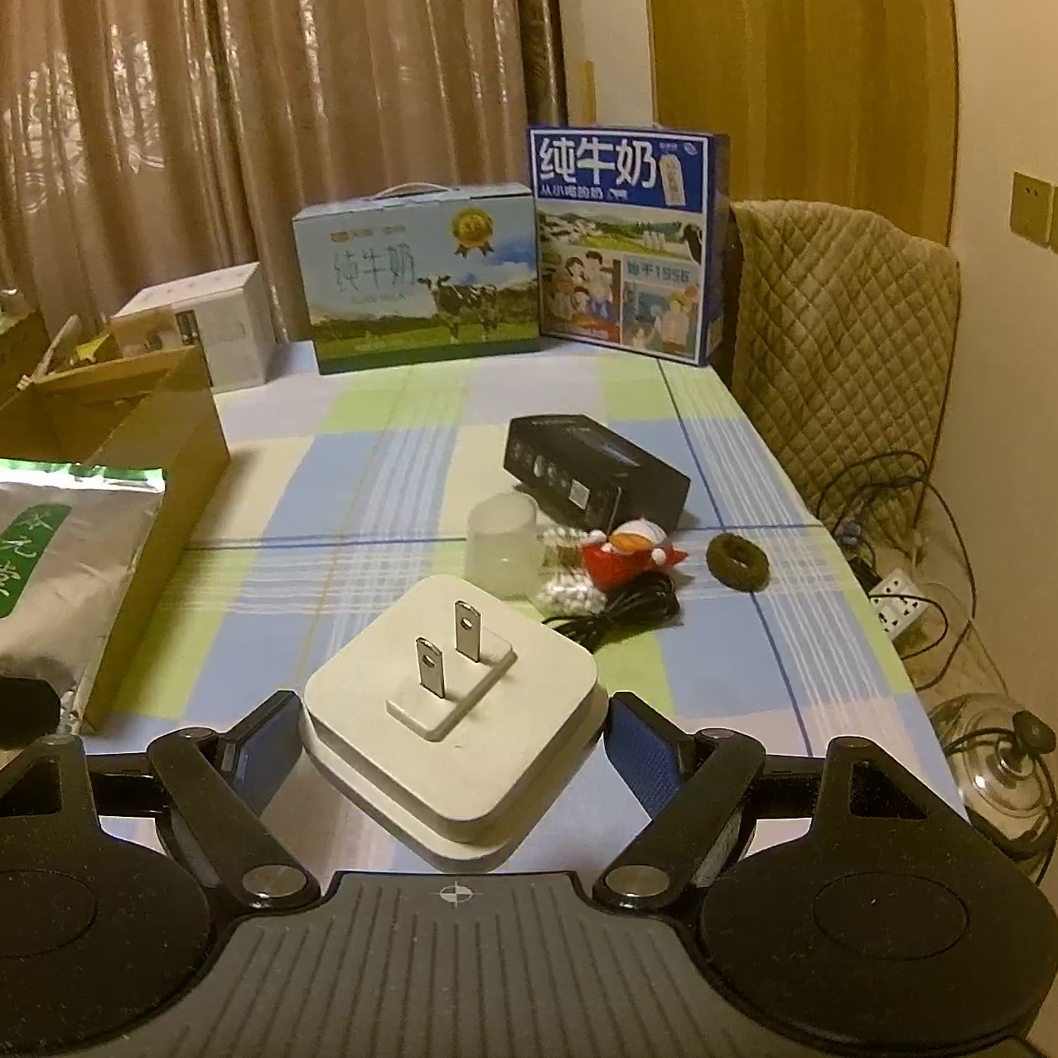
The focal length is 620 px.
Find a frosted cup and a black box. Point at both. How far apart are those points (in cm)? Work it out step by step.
Frosted cup: at (504, 554), depth ≈ 41.7 cm
Black box: at (591, 480), depth ≈ 41.2 cm
Difference in the image plane ≈ 7.8 cm
Depth difference = 41.7 - 41.2 = 0.5 cm
Total distance = √(difference in the image plane² + depth difference²) = √(7.8² + 0.5²) = 7.8 cm
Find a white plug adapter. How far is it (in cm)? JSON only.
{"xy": [458, 712], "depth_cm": 11.9}
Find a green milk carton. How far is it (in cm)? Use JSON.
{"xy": [431, 274], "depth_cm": 65.7}
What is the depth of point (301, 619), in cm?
41.4
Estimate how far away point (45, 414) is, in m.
0.54
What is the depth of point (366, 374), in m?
0.72
